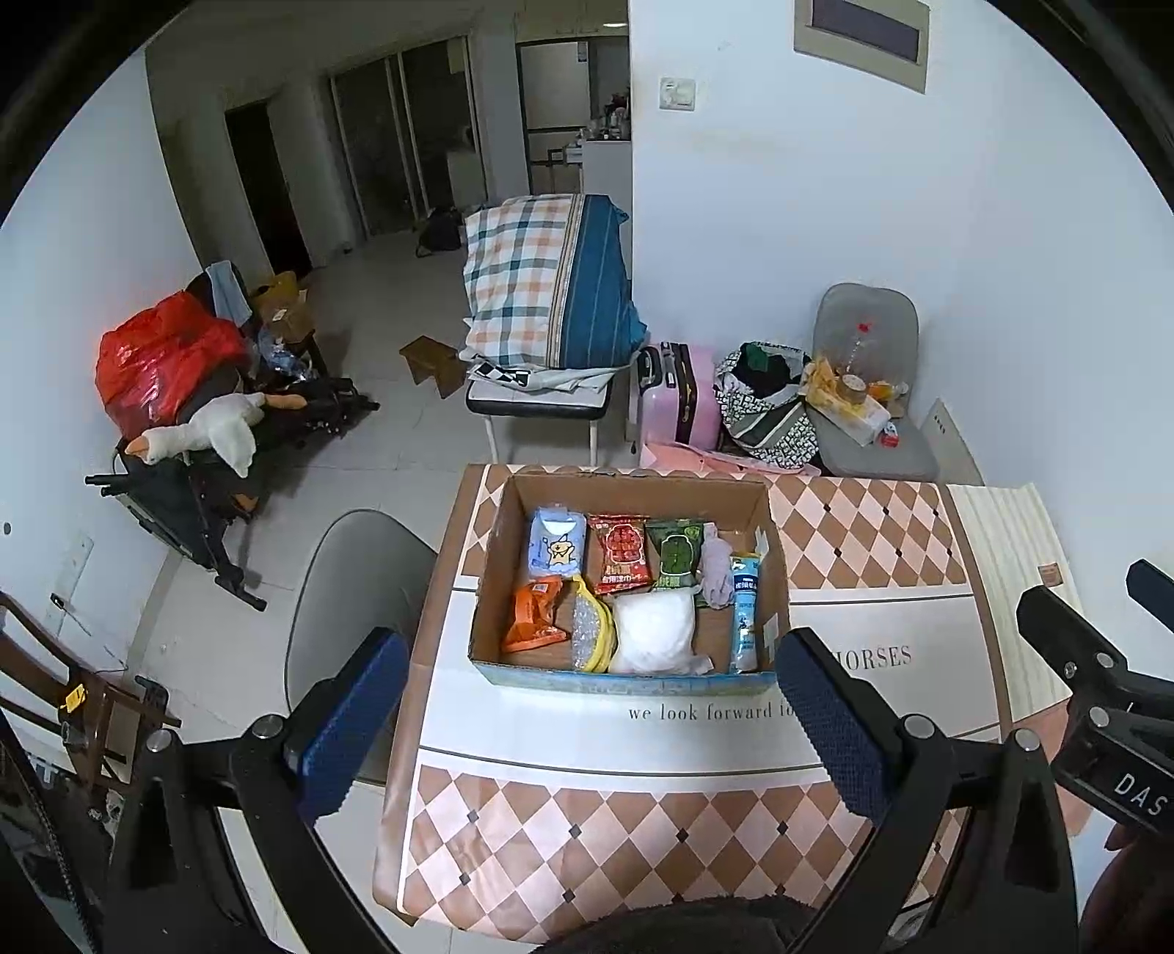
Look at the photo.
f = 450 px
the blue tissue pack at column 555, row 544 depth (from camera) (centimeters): 59.1
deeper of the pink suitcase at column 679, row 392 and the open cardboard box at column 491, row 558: pink suitcase
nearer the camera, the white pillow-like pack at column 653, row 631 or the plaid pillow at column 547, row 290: white pillow-like pack
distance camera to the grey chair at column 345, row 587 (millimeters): 506
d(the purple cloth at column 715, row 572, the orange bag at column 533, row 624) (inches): 9.0
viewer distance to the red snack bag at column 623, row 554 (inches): 22.6
